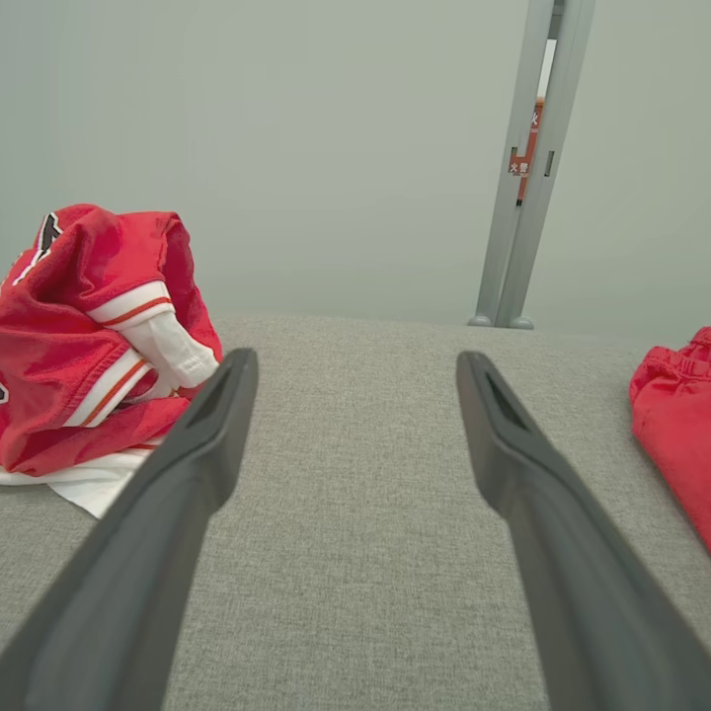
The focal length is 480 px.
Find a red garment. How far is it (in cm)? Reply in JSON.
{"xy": [58, 401], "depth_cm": 24.3}
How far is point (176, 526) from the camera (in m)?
0.069
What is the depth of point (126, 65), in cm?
64.9
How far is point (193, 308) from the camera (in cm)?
37.4
